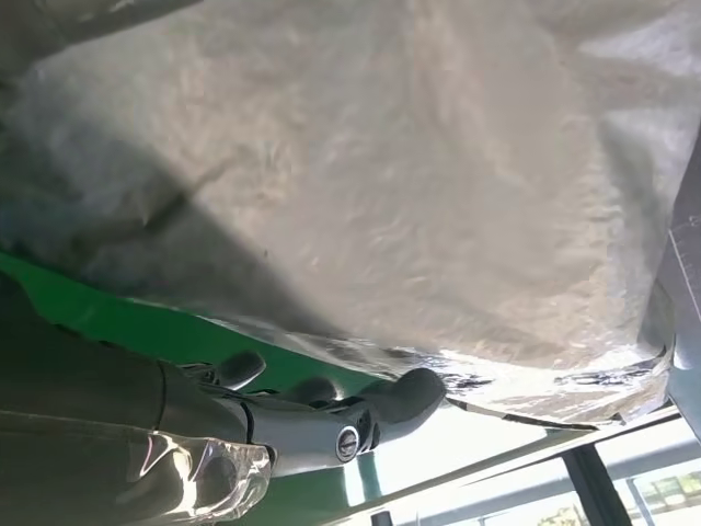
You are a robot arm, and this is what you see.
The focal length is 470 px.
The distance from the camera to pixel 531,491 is 9.8ft.
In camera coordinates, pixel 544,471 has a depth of 9.8ft.
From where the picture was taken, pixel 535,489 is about 9.8ft away.
